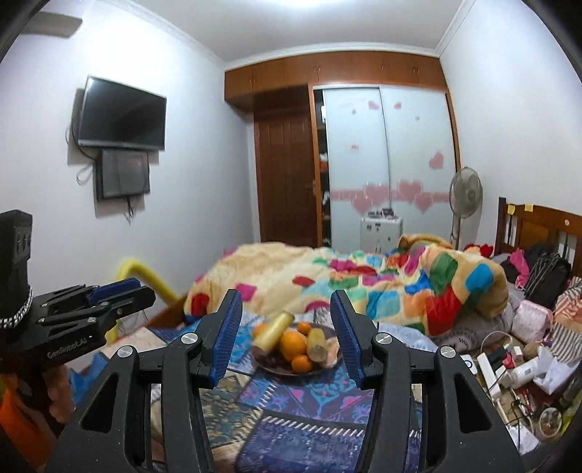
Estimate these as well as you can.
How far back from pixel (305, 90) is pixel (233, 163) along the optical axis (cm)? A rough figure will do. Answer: 47 cm.
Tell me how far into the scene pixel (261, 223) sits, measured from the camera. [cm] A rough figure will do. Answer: 312 cm.
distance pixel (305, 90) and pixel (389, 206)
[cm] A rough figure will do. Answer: 156 cm.
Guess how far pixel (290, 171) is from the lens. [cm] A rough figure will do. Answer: 284 cm.
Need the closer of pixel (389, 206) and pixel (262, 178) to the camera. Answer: Pixel (389, 206).
